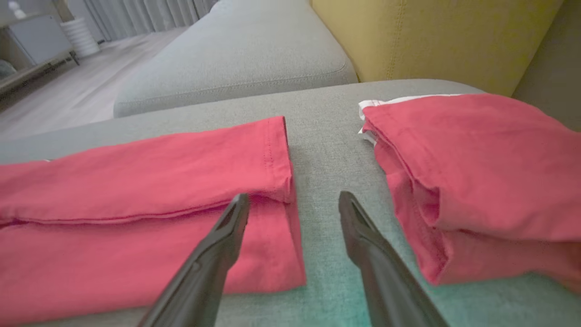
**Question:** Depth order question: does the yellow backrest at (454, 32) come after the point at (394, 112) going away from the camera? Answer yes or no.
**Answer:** yes

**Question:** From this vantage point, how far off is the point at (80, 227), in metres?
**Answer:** The depth is 0.150 m.

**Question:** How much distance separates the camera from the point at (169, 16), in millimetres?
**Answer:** About 2824 mm from the camera.

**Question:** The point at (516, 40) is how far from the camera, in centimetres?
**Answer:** Looks like 35.9 cm.

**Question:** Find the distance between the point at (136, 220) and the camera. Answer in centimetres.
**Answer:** It's about 15.0 cm away.

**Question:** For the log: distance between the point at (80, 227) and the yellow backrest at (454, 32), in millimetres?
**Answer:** roughly 530 mm

